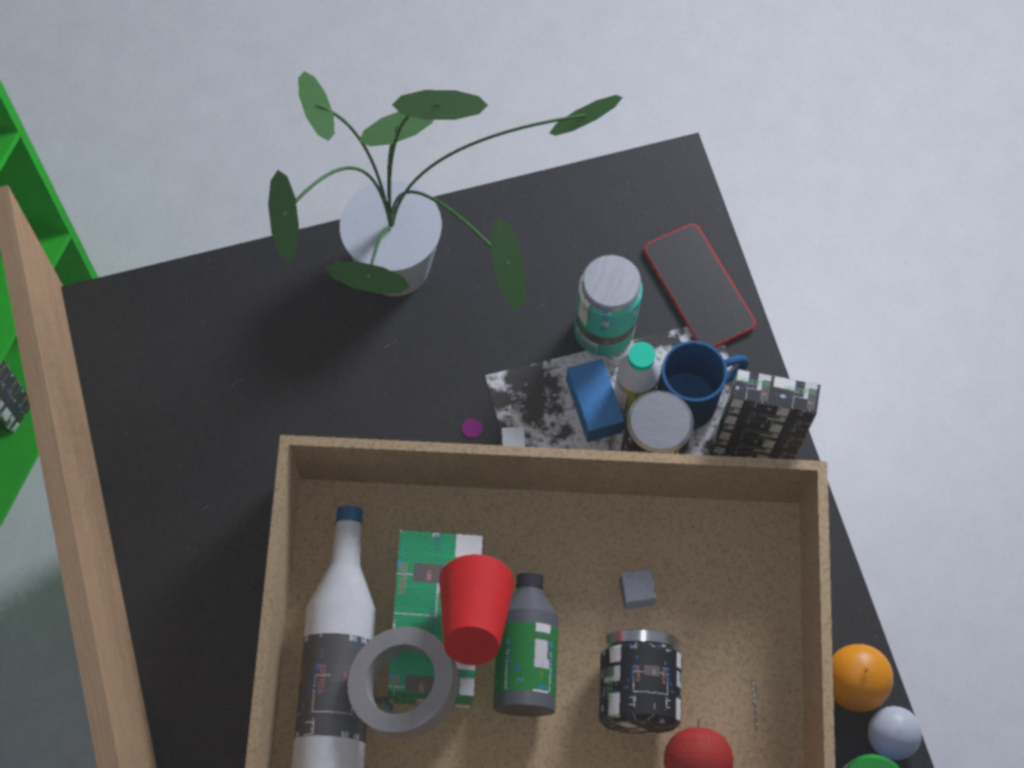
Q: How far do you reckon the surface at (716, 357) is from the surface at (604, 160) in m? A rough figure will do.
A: 0.3 m
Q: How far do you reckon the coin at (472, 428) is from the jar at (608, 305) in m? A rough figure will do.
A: 0.2 m
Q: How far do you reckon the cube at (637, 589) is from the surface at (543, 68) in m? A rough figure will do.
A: 1.5 m
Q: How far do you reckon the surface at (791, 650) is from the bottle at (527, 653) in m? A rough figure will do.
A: 0.3 m
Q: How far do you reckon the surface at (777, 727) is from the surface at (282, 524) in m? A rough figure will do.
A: 0.6 m
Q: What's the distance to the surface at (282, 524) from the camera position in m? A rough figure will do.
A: 1.8 m
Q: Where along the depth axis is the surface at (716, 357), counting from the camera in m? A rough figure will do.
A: 1.9 m
